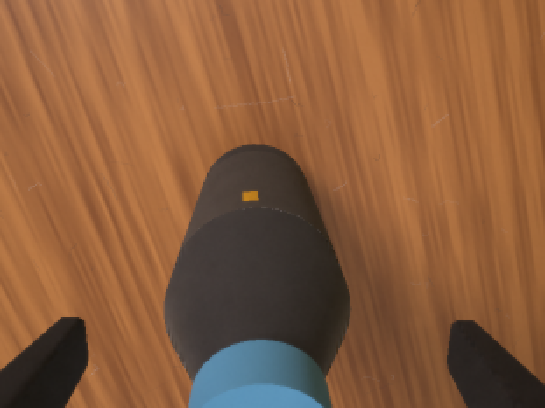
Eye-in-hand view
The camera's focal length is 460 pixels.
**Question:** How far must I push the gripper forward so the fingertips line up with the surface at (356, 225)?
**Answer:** About 13 cm.

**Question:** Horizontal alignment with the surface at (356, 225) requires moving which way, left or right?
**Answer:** Right.

